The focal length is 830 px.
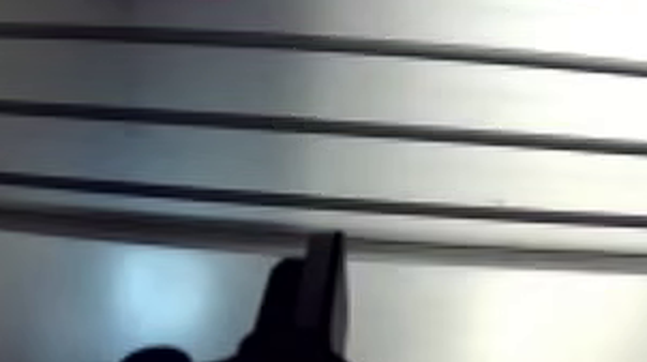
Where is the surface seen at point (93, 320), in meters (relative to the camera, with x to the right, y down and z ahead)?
(-0.157, 0.095, 0.539)

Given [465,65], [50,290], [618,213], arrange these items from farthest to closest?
[50,290] → [618,213] → [465,65]

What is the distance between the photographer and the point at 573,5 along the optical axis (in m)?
0.428

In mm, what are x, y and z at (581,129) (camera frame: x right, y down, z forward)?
(149, -30, 461)

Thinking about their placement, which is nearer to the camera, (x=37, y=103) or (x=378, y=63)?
(x=378, y=63)

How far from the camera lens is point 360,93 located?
1.519ft

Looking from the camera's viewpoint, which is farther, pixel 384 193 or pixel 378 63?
pixel 384 193

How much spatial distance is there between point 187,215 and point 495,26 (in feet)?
0.719

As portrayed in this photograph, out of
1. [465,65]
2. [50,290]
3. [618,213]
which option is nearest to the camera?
[465,65]

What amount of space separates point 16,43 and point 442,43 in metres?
0.252

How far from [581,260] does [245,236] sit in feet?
0.690

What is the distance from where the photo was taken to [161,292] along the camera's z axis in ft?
1.715

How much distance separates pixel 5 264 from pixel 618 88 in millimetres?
405

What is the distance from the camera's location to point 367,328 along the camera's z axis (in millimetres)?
524

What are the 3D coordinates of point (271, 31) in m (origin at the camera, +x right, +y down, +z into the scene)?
(-0.030, -0.083, 0.453)

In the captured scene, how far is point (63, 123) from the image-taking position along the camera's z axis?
487mm

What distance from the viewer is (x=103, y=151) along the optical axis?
19.42 inches

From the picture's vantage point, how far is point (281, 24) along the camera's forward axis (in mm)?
447

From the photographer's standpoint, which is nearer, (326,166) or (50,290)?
(326,166)

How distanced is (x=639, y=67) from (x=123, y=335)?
373mm

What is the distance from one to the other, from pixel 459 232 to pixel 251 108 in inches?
5.81

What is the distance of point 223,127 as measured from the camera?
0.481m

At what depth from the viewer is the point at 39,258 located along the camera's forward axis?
519mm
